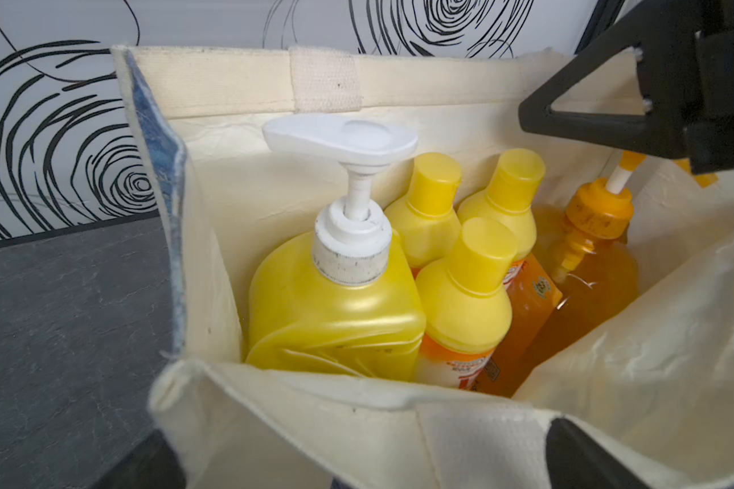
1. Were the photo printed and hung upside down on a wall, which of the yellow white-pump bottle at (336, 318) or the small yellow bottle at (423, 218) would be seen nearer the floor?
the small yellow bottle
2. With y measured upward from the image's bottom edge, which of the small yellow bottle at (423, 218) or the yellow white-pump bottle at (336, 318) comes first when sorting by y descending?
the small yellow bottle
